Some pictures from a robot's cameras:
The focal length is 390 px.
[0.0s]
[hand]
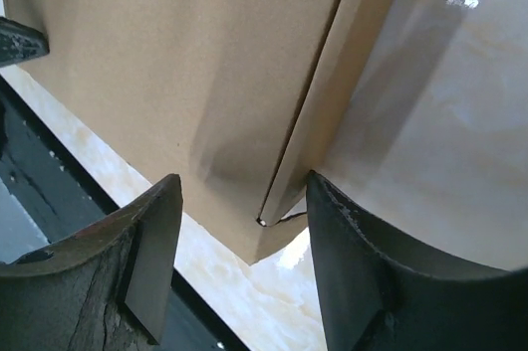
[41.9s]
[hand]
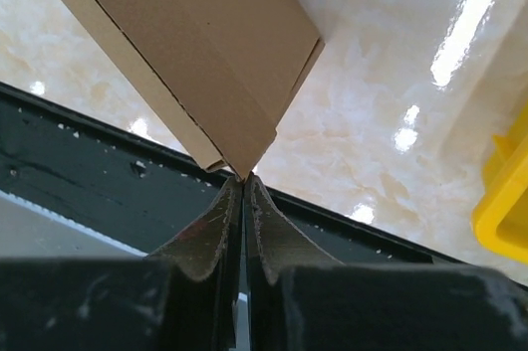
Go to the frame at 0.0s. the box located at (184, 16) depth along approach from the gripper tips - 1.4 in
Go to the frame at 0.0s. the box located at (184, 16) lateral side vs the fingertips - left
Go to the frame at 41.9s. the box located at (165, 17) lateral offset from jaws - 1.1 in left
